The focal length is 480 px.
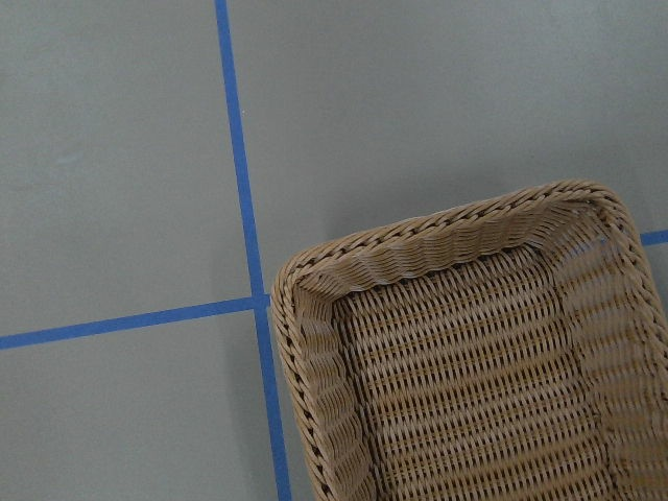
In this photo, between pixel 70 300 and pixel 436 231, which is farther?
pixel 70 300

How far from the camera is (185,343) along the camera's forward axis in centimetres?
38.0

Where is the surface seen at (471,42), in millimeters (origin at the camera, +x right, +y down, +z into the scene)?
(117, -179, 412)

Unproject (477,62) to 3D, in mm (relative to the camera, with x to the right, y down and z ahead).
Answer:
(121, -161, 409)

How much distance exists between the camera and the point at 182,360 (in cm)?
37.8

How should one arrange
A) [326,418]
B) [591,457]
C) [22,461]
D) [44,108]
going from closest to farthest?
[326,418] → [591,457] → [22,461] → [44,108]

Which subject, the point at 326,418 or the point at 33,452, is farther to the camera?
the point at 33,452

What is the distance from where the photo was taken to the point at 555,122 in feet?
1.313

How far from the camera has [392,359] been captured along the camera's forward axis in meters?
0.361

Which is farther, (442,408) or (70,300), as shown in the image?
(70,300)

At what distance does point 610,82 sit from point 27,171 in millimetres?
492

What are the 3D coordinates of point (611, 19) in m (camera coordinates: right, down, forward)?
(0.237, -0.200, 0.412)

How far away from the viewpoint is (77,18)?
0.421 m

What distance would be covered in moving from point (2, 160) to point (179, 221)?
16.1cm

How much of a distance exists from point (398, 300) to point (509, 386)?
0.337 feet

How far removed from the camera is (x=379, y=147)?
1.313ft

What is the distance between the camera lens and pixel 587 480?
1.119ft

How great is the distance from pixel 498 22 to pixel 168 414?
0.421m

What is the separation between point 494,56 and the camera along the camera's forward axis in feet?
1.343

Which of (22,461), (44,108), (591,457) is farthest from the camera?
(44,108)

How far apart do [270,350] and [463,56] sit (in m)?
0.291

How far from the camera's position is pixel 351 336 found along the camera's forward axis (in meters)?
0.365

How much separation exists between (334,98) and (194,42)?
0.431ft
